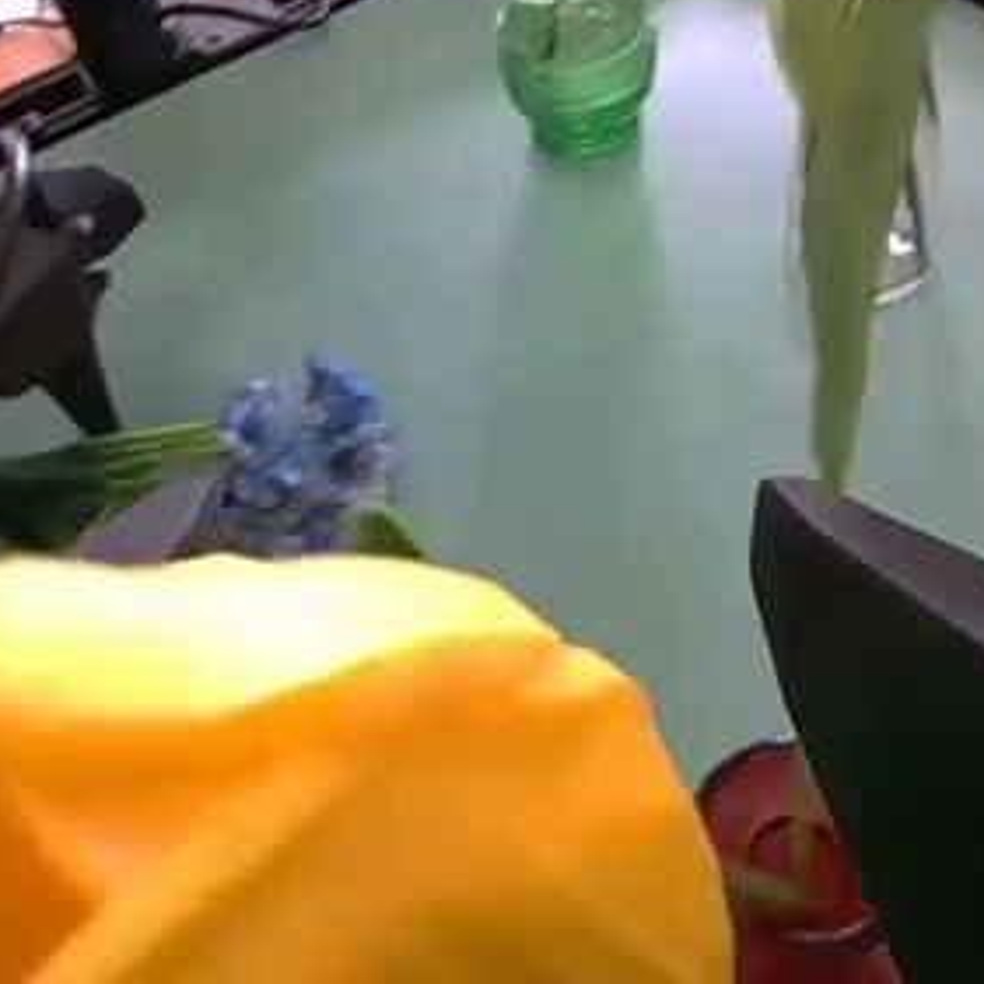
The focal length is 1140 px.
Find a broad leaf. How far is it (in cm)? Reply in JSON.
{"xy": [859, 124], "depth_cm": 18.4}
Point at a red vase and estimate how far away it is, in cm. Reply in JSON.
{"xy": [782, 807], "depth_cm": 23.3}
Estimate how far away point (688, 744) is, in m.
0.34
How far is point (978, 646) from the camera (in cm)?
7.2
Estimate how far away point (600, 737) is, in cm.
7.2
